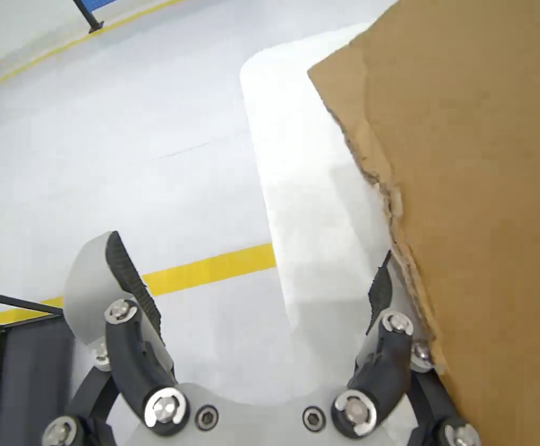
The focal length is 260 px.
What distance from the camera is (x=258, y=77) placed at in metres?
0.317

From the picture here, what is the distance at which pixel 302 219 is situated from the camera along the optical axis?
217mm

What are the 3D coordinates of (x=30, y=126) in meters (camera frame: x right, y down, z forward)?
(-1.661, -0.675, 1.654)

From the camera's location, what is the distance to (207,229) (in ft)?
3.484

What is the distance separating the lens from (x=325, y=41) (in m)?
0.329

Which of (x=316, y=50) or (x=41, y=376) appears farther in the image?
(x=41, y=376)

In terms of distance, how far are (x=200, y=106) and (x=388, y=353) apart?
1571 millimetres

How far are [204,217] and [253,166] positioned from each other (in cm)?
32.1

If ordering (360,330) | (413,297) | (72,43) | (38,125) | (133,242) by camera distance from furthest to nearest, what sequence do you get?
(72,43) → (38,125) → (133,242) → (360,330) → (413,297)

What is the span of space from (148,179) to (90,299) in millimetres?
1297

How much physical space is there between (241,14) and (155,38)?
25.89 inches

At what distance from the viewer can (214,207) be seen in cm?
110.6

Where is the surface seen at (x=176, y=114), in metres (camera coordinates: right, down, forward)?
(-0.524, -0.604, 1.430)

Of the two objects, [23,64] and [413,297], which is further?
[23,64]

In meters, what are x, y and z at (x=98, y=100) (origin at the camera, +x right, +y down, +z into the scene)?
(-1.125, -0.805, 1.633)

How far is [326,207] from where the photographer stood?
0.717 ft

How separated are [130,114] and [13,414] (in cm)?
152.4

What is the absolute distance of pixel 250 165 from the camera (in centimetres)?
118.3

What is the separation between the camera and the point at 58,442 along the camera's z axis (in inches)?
2.23

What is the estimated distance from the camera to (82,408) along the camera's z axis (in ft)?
0.218

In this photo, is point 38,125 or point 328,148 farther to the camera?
point 38,125

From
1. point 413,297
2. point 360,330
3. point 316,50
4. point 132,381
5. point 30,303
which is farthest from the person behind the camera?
point 30,303

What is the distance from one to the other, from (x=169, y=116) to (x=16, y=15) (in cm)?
210.3
